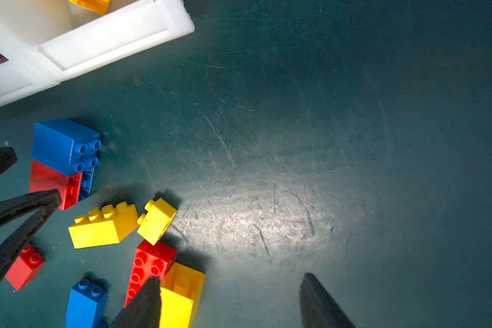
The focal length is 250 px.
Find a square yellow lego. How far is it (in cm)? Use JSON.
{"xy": [155, 221], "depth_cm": 21.7}
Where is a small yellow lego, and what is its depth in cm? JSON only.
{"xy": [98, 228], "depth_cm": 21.2}
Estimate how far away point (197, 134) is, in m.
0.209
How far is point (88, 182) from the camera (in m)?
0.237
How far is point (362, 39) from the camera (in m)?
0.170
